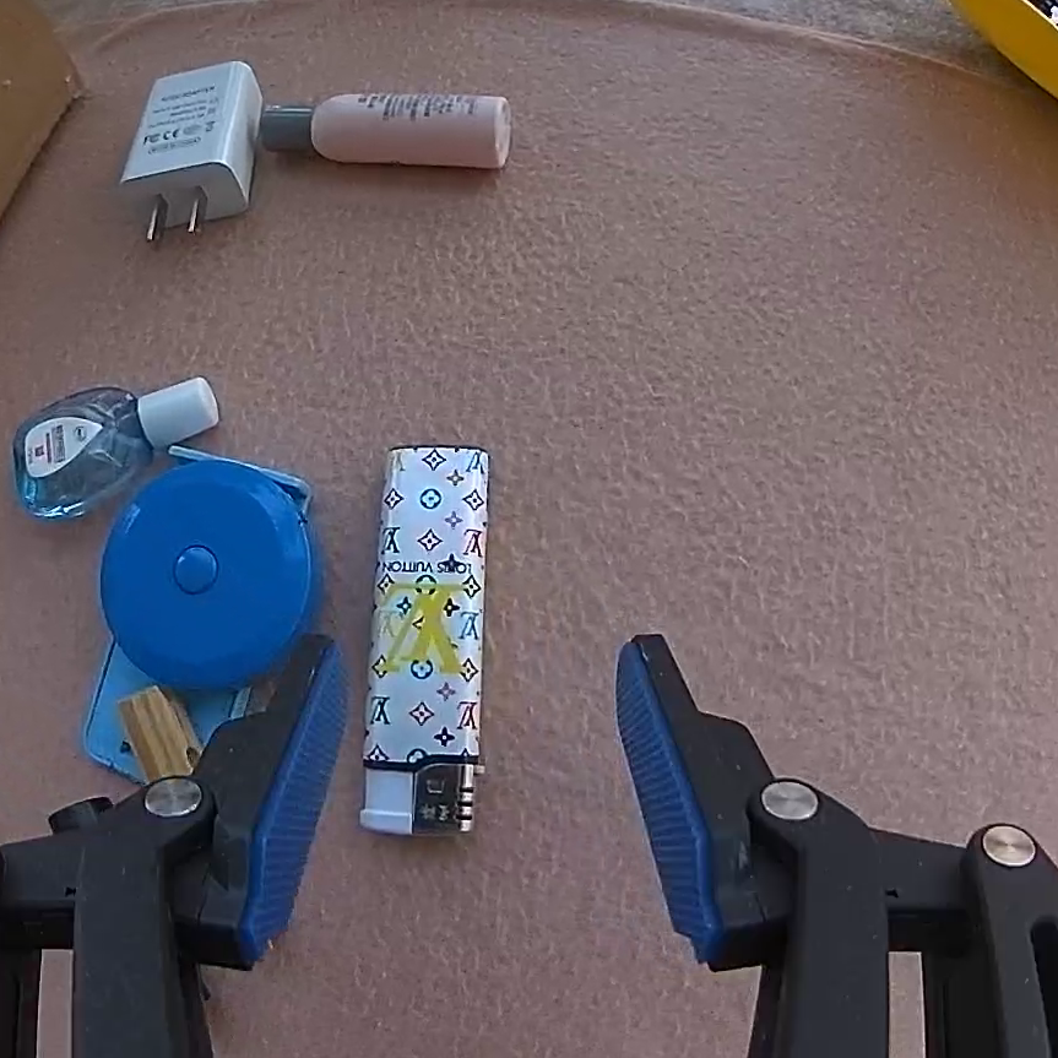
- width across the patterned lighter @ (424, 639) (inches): 0.9
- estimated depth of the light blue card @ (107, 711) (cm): 15.3
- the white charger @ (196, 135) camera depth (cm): 18.9
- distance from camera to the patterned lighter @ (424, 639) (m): 0.148
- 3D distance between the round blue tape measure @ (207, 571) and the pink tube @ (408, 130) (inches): 4.9
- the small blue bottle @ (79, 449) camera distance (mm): 163
